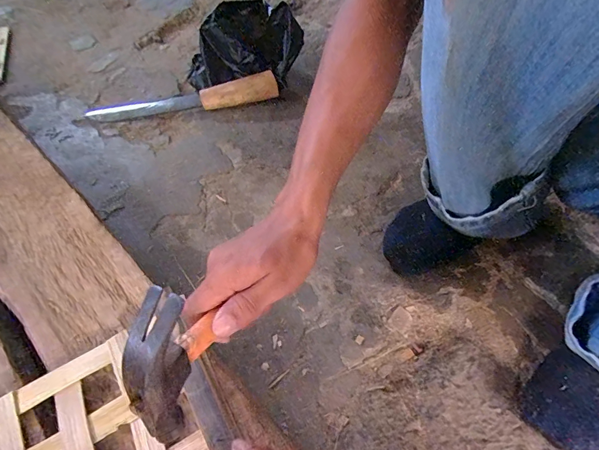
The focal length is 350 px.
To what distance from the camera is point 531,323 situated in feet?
1.30

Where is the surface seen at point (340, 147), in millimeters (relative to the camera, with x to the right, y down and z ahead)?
(35, -66, 299)

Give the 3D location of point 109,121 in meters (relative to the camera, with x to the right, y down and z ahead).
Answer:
(-0.318, -0.174, 0.590)

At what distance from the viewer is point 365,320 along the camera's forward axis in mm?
399

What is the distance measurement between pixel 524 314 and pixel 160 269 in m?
0.43

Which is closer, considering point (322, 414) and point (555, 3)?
point (555, 3)

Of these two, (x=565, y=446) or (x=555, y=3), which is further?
(x=565, y=446)

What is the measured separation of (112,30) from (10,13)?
0.28m

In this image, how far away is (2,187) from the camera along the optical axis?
1.449ft

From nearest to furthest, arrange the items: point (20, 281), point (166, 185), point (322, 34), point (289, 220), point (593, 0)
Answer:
point (593, 0) < point (289, 220) < point (20, 281) < point (166, 185) < point (322, 34)

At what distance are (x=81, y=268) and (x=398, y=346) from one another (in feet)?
1.17

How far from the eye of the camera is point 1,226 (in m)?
0.41

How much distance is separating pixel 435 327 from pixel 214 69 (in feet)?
1.70

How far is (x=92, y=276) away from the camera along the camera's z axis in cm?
37.6

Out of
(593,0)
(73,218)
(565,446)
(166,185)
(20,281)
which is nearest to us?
(593,0)

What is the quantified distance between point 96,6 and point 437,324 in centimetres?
97.8

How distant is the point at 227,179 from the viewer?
1.696ft

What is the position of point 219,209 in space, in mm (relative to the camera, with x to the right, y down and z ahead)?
(-111, -22, 493)

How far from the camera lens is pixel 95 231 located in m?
0.41

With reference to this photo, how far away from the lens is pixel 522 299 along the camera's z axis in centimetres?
41.1

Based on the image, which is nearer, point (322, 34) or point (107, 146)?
point (107, 146)

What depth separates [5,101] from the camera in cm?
61.0

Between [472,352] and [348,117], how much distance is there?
282 mm
